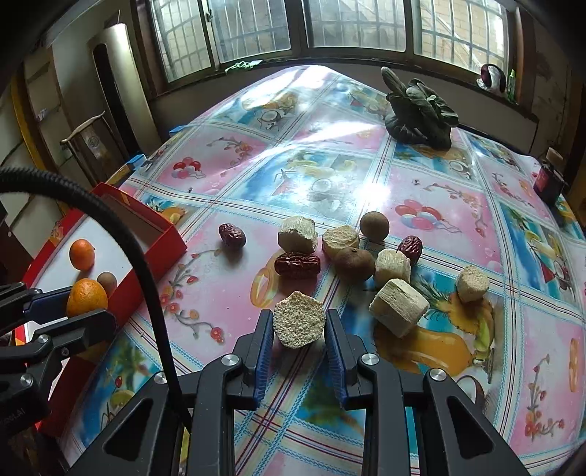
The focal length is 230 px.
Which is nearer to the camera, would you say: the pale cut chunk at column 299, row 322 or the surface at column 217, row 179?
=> The pale cut chunk at column 299, row 322
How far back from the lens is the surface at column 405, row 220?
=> 17.9 cm
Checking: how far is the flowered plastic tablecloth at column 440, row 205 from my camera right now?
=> 18.7 cm
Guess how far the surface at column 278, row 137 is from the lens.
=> 30.0 cm
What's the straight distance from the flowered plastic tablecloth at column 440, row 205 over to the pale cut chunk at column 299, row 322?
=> 18.1 cm
